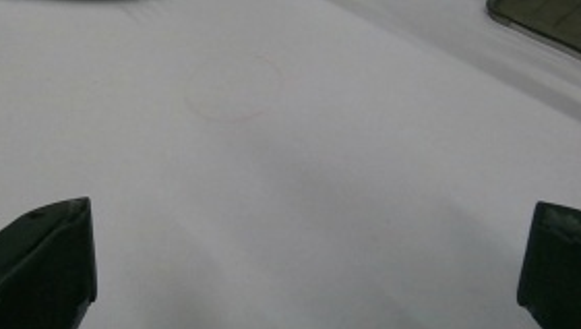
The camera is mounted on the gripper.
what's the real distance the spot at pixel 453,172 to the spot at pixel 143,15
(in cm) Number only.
16
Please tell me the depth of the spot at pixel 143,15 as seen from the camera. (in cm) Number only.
22
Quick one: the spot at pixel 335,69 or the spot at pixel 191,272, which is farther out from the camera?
spot at pixel 335,69
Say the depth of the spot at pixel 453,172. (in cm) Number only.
15
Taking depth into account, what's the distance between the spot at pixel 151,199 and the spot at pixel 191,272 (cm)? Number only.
3
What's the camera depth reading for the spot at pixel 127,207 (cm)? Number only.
15
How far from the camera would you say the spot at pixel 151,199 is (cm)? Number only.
15
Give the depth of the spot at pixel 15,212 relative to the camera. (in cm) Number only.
15
